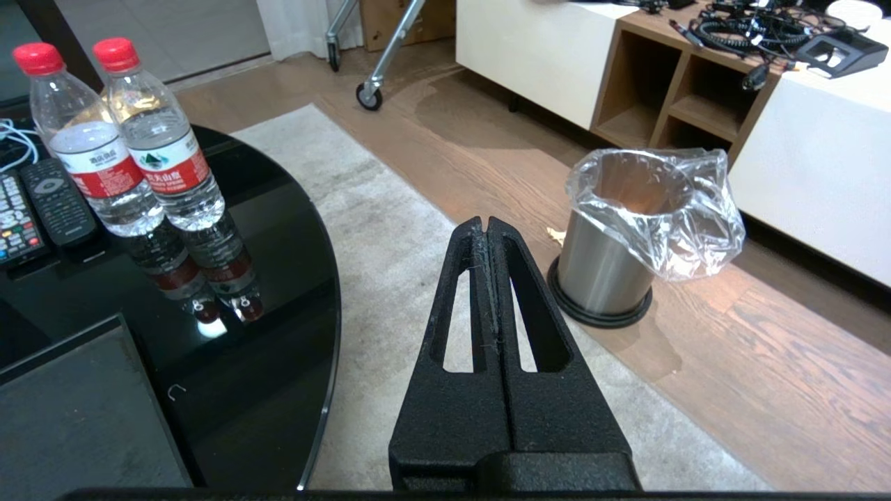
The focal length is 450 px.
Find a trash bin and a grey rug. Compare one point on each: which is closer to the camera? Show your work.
Trash bin: pixel (654, 227), depth ≈ 74.2 cm
Grey rug: pixel (388, 227), depth ≈ 119.4 cm
Compare the depths: 74.2 < 119.4
Closer to the camera: trash bin
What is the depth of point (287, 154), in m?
1.431
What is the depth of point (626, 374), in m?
0.891
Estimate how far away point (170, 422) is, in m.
0.368
